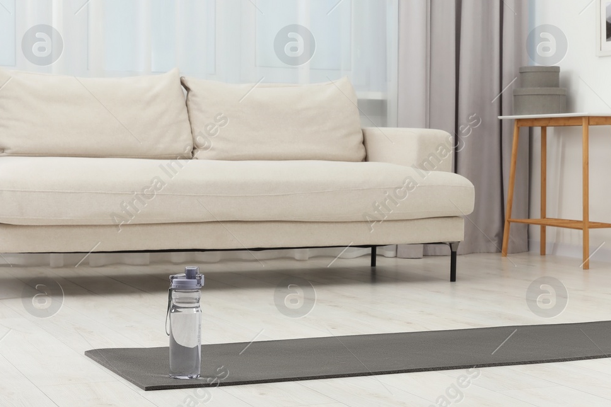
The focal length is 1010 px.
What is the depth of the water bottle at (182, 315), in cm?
208.4
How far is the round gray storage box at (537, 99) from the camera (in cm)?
493.0
